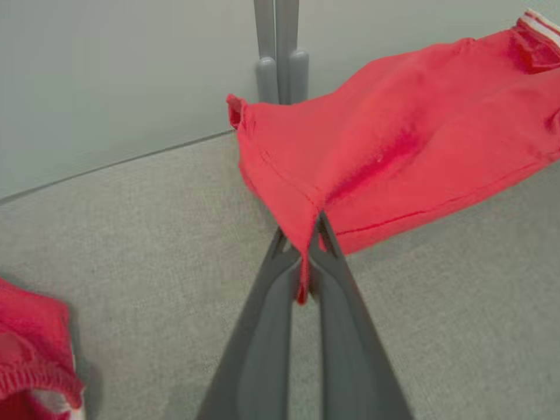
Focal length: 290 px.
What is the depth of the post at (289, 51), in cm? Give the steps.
Actual size: about 5.2 cm
Opposite edges: (276, 52), (305, 51)
Size in the image = sqrt((305 - 276)^2 + (52 - 51)^2) = 29 px
Distance = focal length * actual size / size in the image = 290 * 5.2 / 29 = 52.0 cm
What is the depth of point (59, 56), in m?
0.384
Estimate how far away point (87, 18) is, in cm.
36.0
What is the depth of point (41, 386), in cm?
13.9
